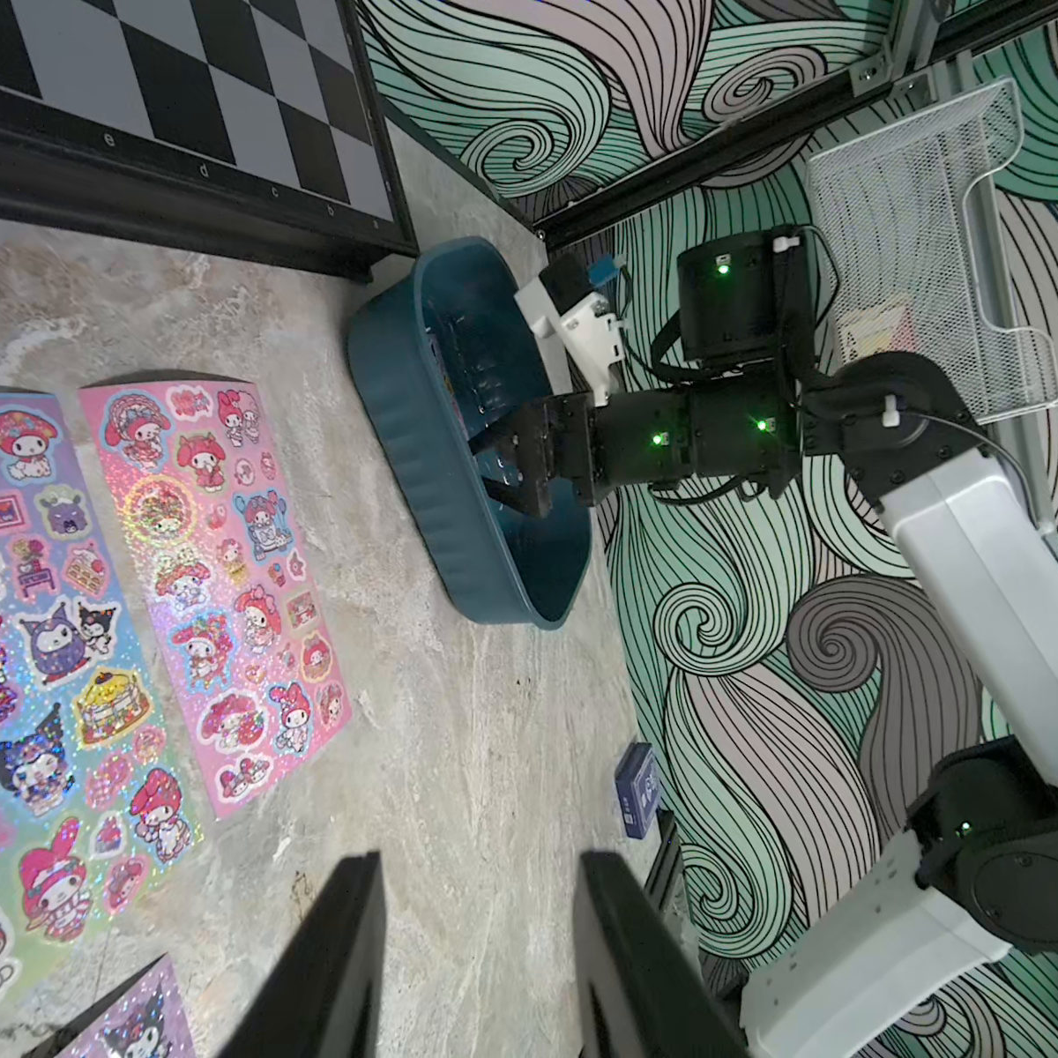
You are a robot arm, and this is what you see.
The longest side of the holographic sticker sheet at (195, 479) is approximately 17 centimeters.
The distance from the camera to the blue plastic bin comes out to 46 centimeters.
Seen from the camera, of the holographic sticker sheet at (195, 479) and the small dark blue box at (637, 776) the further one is the small dark blue box.
